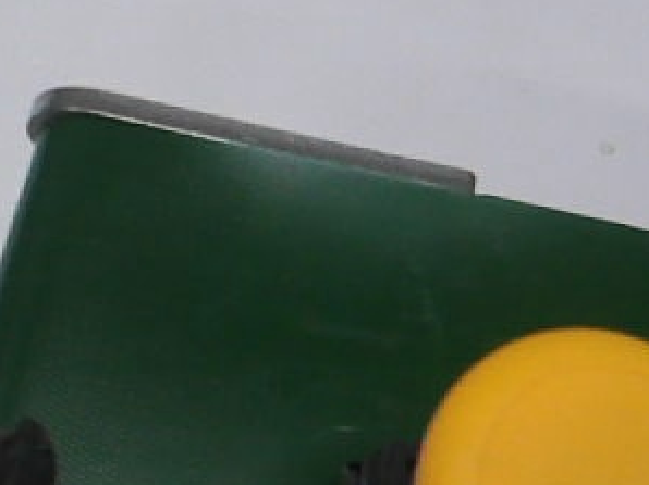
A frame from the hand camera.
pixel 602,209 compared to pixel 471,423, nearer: Pixel 471,423
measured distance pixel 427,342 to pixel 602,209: 4.4 inches
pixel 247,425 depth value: 6.9 inches
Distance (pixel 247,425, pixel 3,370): 1.5 inches
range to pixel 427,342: 7.3 inches
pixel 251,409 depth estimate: 7.0 inches
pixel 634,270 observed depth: 7.8 inches
